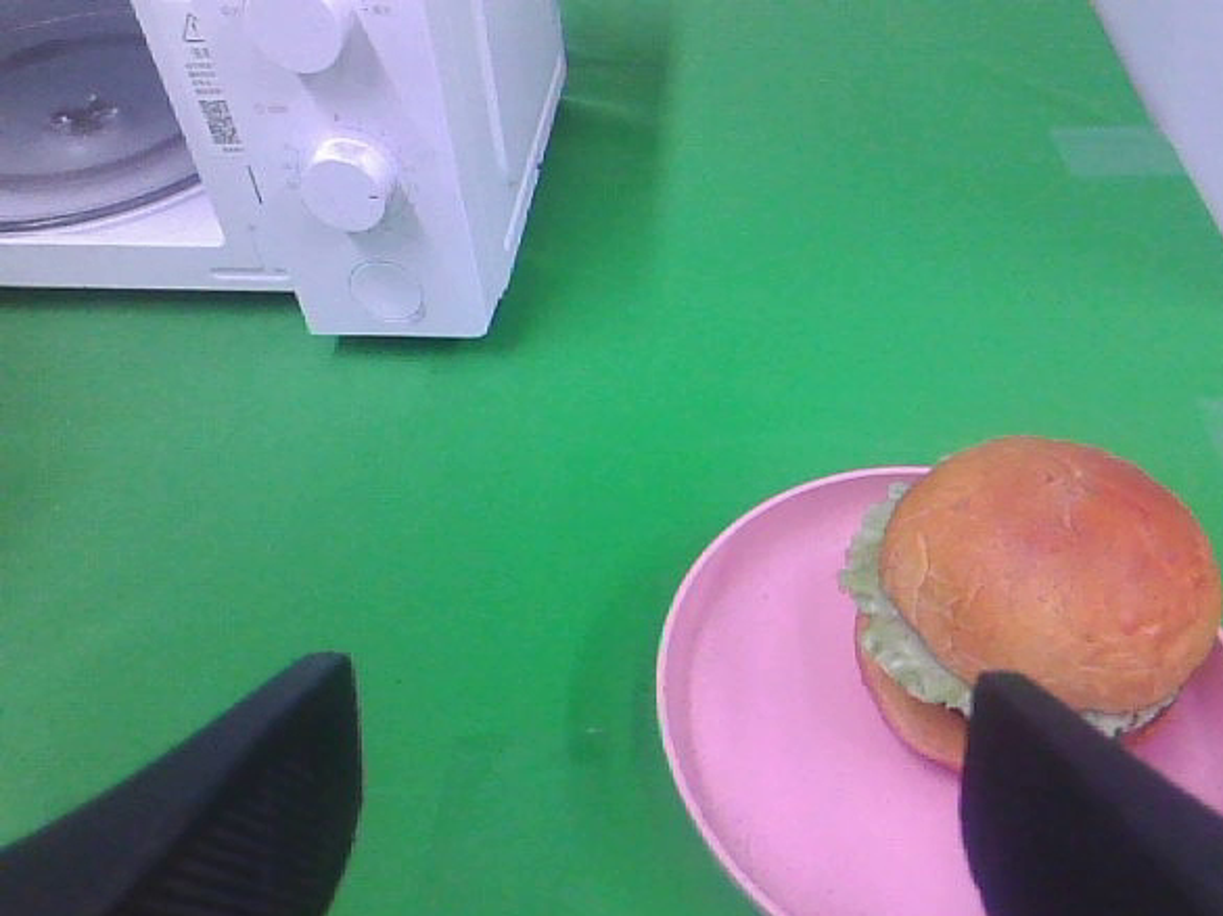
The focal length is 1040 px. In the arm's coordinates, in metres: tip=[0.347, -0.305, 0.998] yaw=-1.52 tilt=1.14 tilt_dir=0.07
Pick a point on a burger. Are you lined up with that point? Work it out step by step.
Burger: at (1040, 588)
Where the gripper would land, going straight down: below the image
Error right in the image ≈ 0.114 m
Error up in the image ≈ 0.137 m
Image right, in the arm's axes = (cos(yaw), sin(yaw)) = (cos(-1.52), sin(-1.52)) = (0.051, -0.999)
Image up, in the arm's axes = (-sin(yaw), cos(yaw)) = (0.999, 0.051)
Move = error right × image right + error up × image up = 0.114 × (0.051, -0.999) + 0.137 × (0.999, 0.051) = (0.143, -0.107) m
Target = tip + move = (0.347, -0.305) + (0.143, -0.107) = (0.490, -0.412) m
Length of the move = √(0.143² + (-0.107)²) = 0.179 m
Lined up (within 0.02 m)? 0.179 ≥ 0.02, so no
